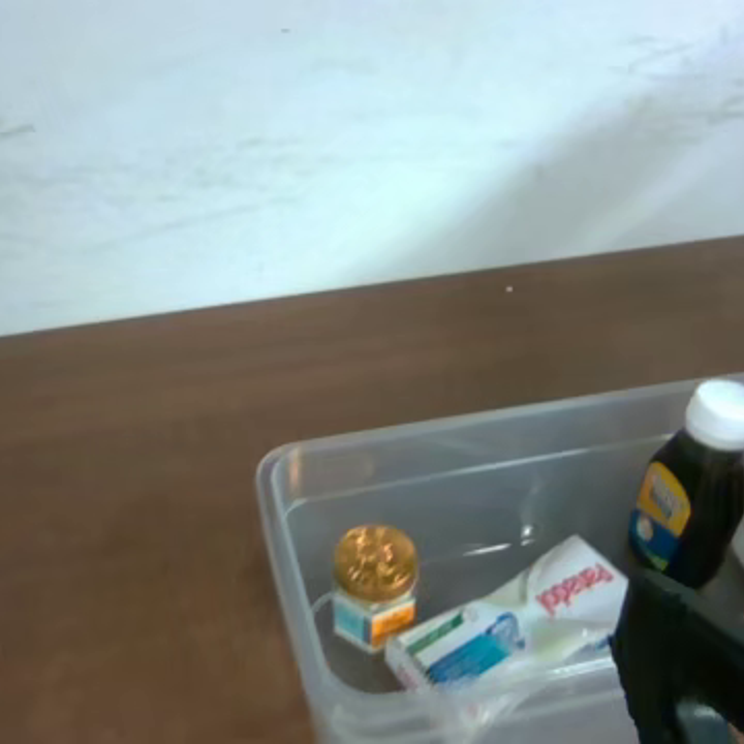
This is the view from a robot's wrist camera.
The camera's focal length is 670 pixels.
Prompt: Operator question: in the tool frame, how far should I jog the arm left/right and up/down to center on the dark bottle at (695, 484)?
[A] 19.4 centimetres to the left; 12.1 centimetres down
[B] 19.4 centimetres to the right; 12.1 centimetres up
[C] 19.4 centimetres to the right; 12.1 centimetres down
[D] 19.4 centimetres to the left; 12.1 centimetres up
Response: C

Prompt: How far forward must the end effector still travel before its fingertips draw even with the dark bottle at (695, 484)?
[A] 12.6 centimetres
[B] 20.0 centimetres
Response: B

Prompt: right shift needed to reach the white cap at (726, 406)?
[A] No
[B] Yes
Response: B

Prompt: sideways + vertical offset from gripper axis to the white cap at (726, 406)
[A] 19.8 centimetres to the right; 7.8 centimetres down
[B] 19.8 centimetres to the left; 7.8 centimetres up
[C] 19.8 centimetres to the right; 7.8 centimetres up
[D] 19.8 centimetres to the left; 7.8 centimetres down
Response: A

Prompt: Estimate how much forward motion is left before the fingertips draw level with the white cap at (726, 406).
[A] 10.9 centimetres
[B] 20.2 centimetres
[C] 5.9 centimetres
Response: B

